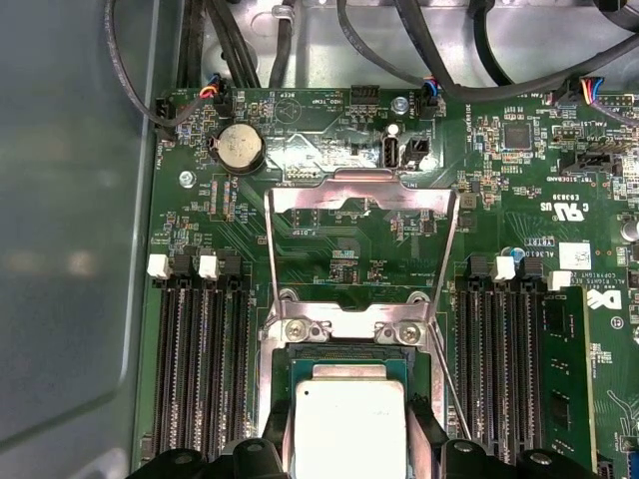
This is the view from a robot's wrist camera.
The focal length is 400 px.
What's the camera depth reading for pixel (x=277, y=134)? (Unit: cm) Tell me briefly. About 17.8 centimeters.
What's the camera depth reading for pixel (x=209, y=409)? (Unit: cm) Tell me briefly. About 16.3 centimeters.
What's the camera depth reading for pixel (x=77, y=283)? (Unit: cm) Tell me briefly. About 13.2 centimeters.
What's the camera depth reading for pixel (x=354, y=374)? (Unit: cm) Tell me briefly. About 15.6 centimeters.
